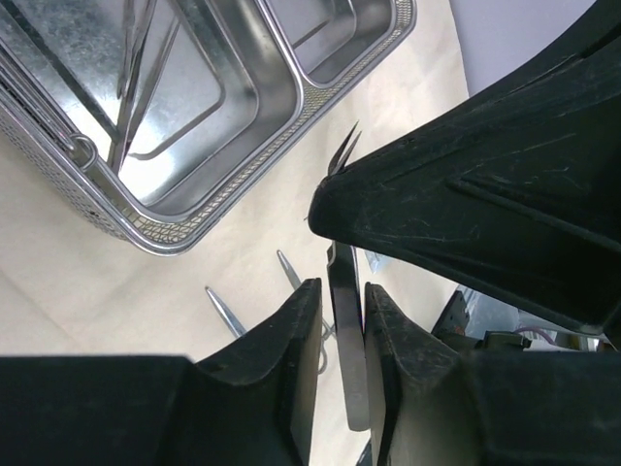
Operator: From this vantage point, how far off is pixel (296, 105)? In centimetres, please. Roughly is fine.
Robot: approx. 32 cm
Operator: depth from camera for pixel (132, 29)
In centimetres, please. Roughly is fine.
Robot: approx. 27 cm
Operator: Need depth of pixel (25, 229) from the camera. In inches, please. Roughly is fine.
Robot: approx. 10 in
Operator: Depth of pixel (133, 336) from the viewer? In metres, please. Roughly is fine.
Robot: approx. 0.29 m
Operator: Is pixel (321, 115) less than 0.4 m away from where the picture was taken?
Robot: yes
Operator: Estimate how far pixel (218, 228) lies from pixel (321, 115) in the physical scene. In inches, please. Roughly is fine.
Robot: approx. 5 in
